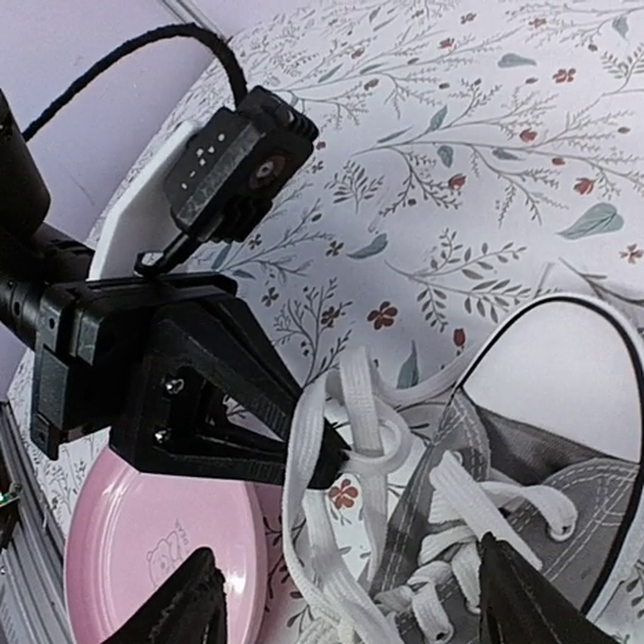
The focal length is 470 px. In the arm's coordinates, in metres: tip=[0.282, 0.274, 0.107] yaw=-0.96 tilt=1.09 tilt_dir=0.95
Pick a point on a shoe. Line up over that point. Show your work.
Shoe: at (541, 458)
Spot straight below the gripper: (432, 569)
Error right in the picture ≈ 0.034 m
Error up in the picture ≈ 0.031 m
Picture right, in the arm's axes = (cos(yaw), sin(yaw)) = (cos(-0.96), sin(-0.96)) = (0.574, -0.819)
Picture up, in the arm's axes = (-sin(yaw), cos(yaw)) = (0.819, 0.574)
Move = error right * picture right + error up * picture up = 0.034 * (0.574, -0.819) + 0.031 * (0.819, 0.574) = (0.045, -0.010) m
New position = tip + move = (0.282, 0.274) + (0.045, -0.010) = (0.327, 0.264) m
Length of the move = sqrt(0.045^2 + (-0.010)^2) = 0.046 m
Lined up already (within 0.02 m)? 0.046 >= 0.02, so no
